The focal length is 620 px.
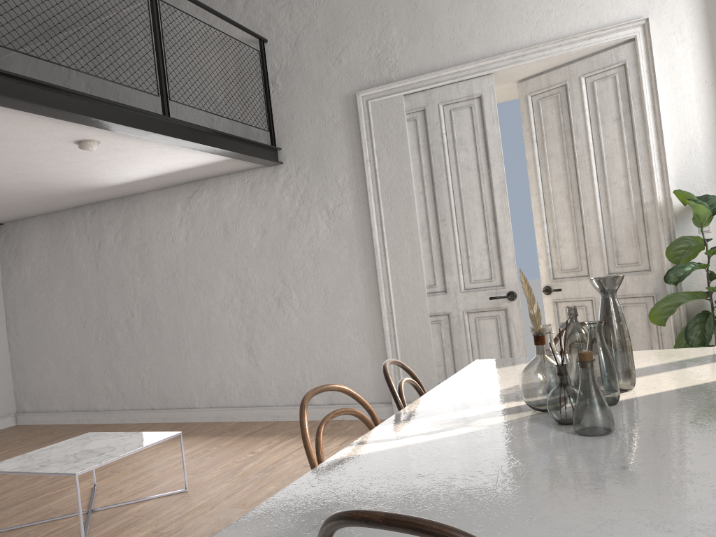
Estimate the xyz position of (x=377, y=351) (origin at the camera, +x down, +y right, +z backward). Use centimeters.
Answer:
(70, 18, -557)

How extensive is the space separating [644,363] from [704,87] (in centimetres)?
290

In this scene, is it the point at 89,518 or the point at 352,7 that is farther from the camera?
the point at 352,7

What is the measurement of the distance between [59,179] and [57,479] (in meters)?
2.55

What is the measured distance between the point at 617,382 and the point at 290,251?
14.1 ft

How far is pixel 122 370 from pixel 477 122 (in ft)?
15.2

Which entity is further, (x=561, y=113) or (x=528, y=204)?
(x=528, y=204)

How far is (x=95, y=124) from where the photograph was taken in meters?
3.99

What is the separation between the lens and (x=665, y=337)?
15.2 ft

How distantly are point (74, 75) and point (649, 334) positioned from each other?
21.2ft

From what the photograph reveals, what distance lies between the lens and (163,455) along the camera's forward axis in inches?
203

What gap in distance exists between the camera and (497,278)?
203 inches

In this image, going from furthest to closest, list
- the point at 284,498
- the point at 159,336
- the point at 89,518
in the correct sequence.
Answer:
the point at 159,336 → the point at 89,518 → the point at 284,498

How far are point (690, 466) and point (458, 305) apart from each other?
157 inches

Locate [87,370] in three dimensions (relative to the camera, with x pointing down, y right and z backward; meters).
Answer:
(1.11, -3.09, -7.08)

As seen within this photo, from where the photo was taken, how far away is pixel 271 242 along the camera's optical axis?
6.00 metres

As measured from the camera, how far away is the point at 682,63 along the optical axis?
4.49 m

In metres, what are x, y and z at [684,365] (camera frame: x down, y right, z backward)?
(0.35, 1.25, -2.38)

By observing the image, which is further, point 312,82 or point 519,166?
point 519,166

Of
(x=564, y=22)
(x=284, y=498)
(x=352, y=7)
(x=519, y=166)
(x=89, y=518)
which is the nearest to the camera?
(x=284, y=498)

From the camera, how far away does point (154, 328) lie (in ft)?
21.8

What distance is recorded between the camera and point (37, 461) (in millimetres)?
3747

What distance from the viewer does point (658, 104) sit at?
179 inches
